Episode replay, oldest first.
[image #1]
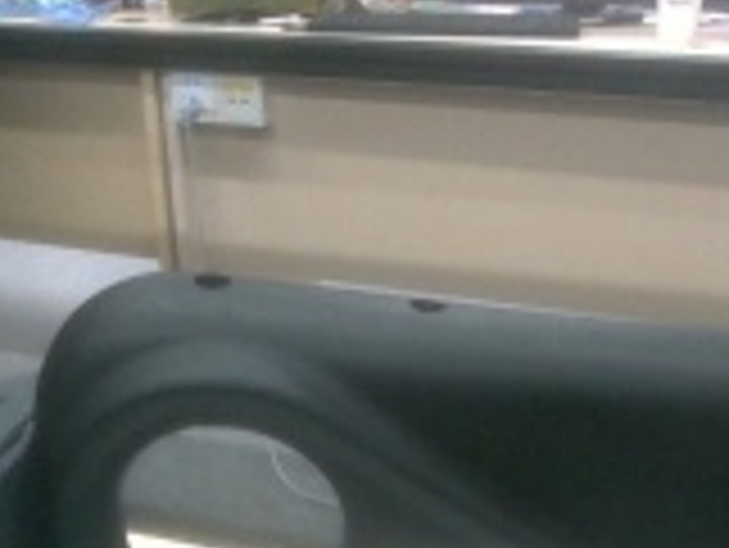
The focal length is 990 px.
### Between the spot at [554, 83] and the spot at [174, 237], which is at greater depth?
The spot at [174, 237]

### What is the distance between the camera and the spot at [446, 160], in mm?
1576 millimetres

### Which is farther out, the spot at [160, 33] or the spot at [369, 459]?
The spot at [160, 33]

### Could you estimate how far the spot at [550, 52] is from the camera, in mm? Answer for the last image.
1048 millimetres

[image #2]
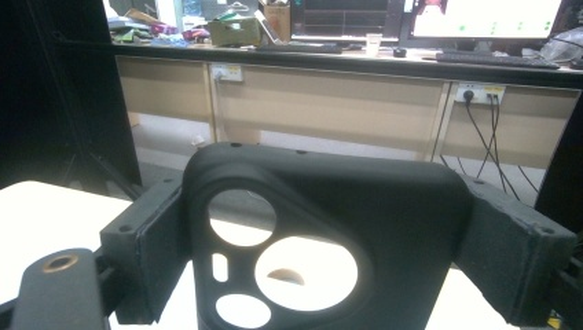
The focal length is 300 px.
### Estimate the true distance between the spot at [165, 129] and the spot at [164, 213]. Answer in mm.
2622 millimetres

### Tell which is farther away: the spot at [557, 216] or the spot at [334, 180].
The spot at [557, 216]

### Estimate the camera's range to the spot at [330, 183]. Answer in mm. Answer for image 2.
80 millimetres

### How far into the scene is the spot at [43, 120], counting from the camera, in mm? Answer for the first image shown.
1789 millimetres

